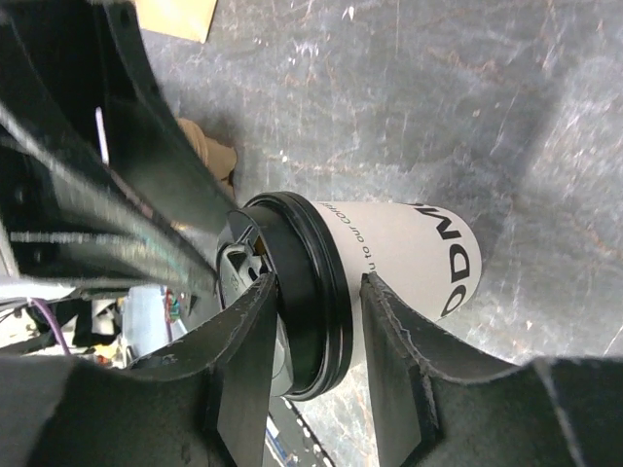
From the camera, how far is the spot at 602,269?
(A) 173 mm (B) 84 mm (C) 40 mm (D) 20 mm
A
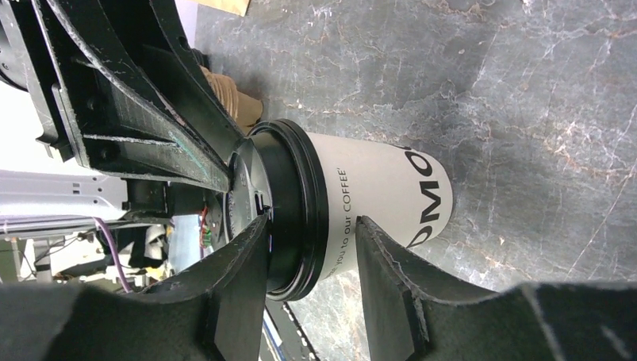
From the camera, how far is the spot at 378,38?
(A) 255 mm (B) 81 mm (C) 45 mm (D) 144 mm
A
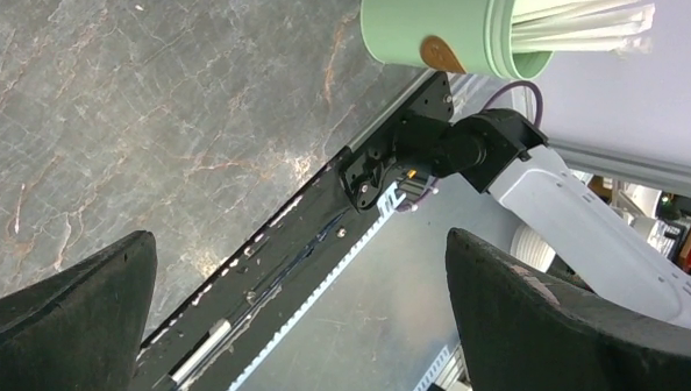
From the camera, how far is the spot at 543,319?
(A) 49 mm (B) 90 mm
B
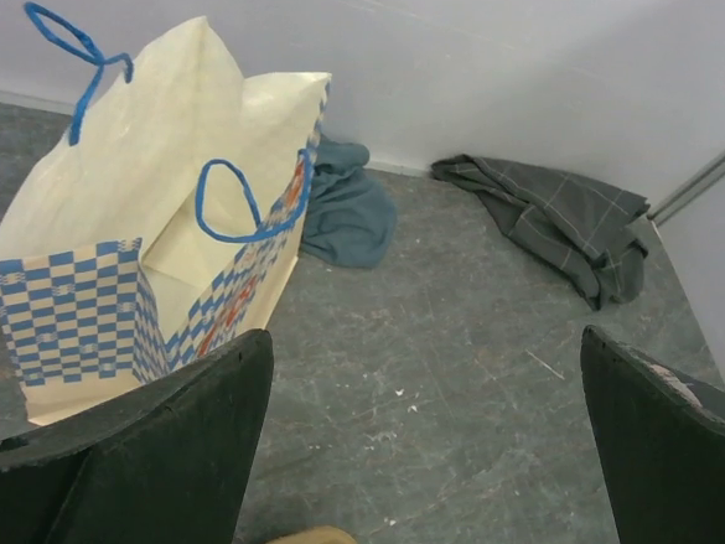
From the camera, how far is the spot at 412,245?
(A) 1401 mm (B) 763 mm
B
